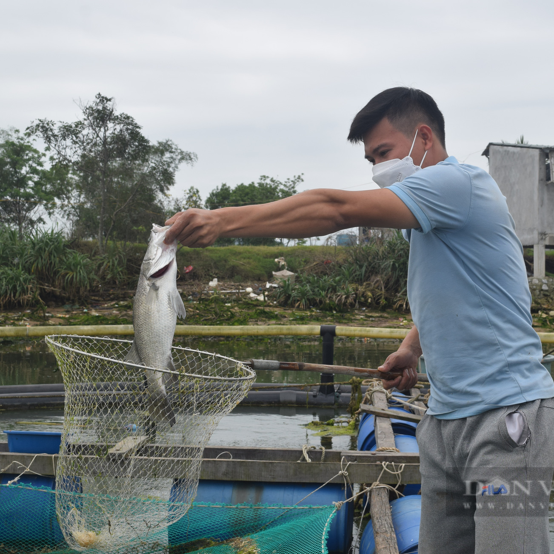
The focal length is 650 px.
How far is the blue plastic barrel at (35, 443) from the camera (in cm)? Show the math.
Opposite edges: (7, 440), (60, 442)
Actual span ≈ 33.0 cm
Apparent span = √((60 − 7)² + (442 − 440)²) = 53 px
Distance from the camera = focal length × actual span ÷ apparent span = 650 × 33.0 ÷ 53 = 404.7 cm
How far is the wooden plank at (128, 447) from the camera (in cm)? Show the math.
Opposite edges: (111, 457), (147, 436)
Actual span ≈ 20.6 cm
Apparent span = √((147 − 111)² + (457 − 436)²) = 42 px
Distance from the camera = focal length × actual span ÷ apparent span = 650 × 20.6 ÷ 42 = 318.8 cm
